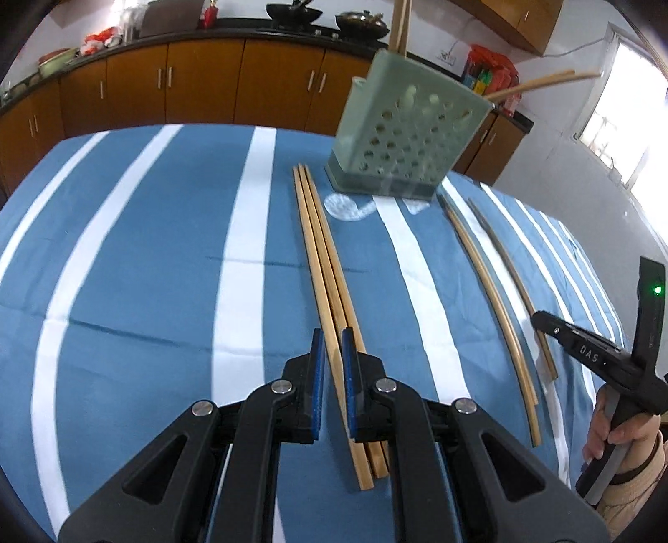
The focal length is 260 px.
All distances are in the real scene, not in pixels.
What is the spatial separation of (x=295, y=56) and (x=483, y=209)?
113.3cm

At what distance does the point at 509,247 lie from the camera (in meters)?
0.293

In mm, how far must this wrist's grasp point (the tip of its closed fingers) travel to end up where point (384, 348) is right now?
42

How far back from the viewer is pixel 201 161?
223mm

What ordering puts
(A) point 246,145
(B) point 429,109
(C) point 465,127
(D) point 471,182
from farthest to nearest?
(D) point 471,182 → (A) point 246,145 → (C) point 465,127 → (B) point 429,109

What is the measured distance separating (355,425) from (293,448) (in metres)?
0.067

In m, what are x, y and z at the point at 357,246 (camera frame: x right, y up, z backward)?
(0.019, 0.020, -0.204)

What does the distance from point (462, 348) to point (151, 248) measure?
23.8cm

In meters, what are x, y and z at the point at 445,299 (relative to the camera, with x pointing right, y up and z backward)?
(0.092, -0.023, -0.195)

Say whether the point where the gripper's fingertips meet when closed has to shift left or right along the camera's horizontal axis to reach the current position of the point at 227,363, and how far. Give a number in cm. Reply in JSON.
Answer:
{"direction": "left", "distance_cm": 5.6}

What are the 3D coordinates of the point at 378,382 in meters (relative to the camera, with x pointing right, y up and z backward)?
(0.014, -0.035, -0.075)

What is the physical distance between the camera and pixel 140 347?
0.359 feet

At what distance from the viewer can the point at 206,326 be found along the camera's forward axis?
0.131 m

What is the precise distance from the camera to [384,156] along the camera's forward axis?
0.741 ft

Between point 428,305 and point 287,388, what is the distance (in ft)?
0.472

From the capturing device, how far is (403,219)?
247 mm

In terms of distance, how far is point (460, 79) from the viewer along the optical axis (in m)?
1.430

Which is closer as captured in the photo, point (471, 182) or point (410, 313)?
point (410, 313)

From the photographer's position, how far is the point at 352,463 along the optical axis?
0.106m

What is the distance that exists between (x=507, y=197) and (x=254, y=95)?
1178 millimetres

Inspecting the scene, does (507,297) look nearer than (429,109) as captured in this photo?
No

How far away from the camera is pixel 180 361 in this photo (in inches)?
4.50

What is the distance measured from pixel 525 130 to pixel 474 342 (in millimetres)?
2055

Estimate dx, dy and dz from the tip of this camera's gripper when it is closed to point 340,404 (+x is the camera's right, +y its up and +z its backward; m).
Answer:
(0.004, -0.035, 0.008)

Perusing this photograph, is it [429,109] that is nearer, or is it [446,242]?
[429,109]

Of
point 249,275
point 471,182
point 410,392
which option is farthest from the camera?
point 471,182

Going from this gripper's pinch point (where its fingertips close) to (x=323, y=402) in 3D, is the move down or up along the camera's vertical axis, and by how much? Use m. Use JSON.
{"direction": "down", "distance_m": 0.035}
